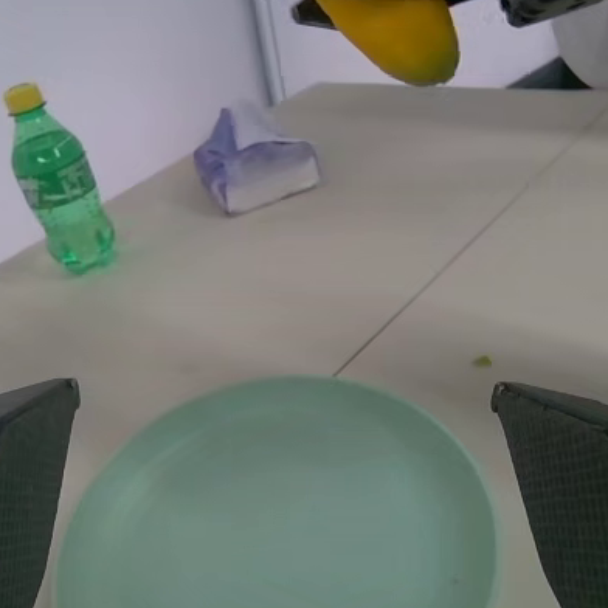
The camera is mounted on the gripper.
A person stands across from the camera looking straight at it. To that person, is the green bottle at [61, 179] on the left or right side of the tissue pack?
right
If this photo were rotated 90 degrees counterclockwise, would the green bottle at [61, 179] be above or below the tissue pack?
below
